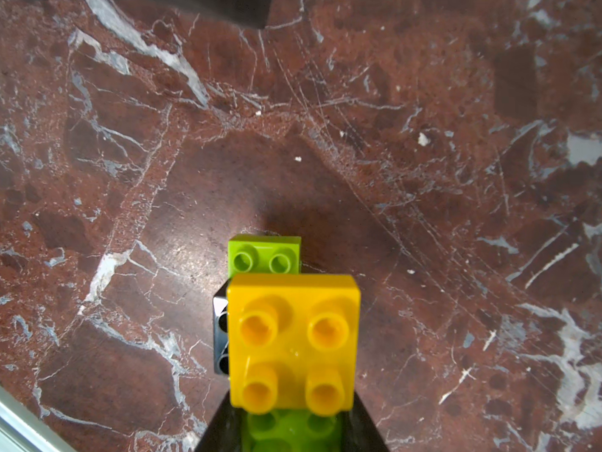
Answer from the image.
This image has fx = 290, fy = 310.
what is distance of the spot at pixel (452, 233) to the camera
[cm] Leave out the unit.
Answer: 15.7
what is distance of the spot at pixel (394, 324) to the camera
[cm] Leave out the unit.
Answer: 16.5
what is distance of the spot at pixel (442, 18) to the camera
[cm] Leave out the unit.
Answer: 14.4
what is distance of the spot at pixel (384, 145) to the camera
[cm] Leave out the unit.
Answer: 15.3
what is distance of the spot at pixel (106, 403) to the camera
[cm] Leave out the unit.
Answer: 18.1
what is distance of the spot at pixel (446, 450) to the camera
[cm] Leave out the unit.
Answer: 17.4
